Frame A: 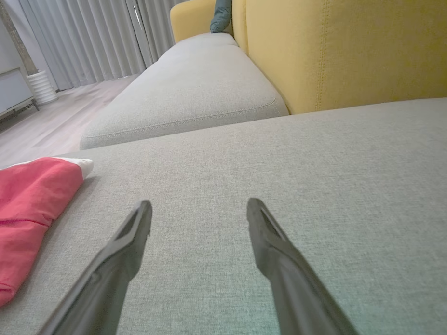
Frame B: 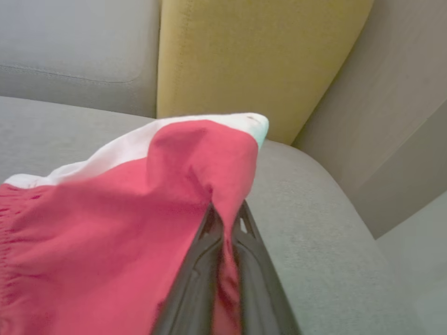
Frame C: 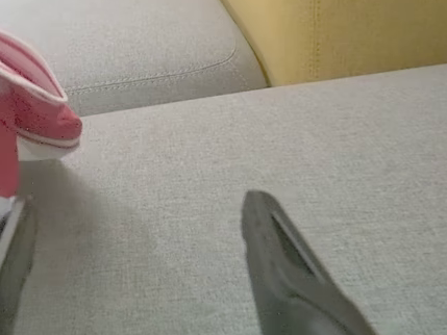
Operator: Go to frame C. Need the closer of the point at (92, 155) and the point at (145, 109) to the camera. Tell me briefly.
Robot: The point at (92, 155), it seems.
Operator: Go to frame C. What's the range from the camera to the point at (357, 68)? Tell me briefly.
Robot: 0.56 m or so.
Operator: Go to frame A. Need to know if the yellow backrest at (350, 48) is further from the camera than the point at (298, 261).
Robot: yes
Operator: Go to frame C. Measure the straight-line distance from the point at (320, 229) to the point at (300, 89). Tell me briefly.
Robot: About 0.19 m apart.
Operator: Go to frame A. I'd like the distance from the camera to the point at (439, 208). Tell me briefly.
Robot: The depth is 0.19 m.
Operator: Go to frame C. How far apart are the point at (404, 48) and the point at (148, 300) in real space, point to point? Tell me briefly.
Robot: The distance is about 0.43 m.
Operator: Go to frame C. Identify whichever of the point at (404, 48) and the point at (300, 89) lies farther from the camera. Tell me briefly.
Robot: That's the point at (404, 48).
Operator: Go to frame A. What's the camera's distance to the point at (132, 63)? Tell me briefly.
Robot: 3.49 m from the camera.
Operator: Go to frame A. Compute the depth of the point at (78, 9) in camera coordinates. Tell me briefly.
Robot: It's about 3.07 m away.
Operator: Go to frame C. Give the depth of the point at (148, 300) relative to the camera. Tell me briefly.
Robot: The camera is 0.23 m from the point at (148, 300).
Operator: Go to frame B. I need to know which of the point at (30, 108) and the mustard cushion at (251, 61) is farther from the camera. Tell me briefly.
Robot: The farther one is the mustard cushion at (251, 61).
